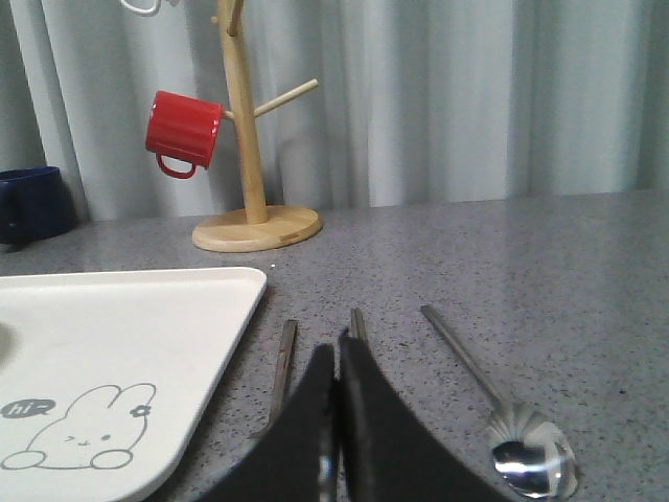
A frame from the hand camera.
Q: Q: in the gripper frame, how should the end effector translate to align with the spoon seen at 528,456? Answer in a sentence.
A: For the TCP to aim directly at the spoon seen at 528,456, the required in-plane correction is 8.5 cm to the right and 10.4 cm down.
Q: Relative to where the hand is now, is the chopsticks seen at 283,359 left or right? Answer in a sentence.
A: Relative to my fingers, the chopsticks seen at 283,359 are on my left.
Q: Along the direction of approach, how far does the chopsticks seen at 283,359 lie ahead of the tips? Answer in a sentence.
A: The approach-axis offset between the TCP and the chopsticks seen at 283,359 is 18.7 cm.
Q: How far in front of the tool tip does the spoon seen at 528,456 sit along the gripper's axis, ignoring sideways offset? Answer in a sentence.
A: Ignoring sideways offset, the spoon seen at 528,456 is ahead of the fingertips along the gripper's pointing direction by 8.8 cm.
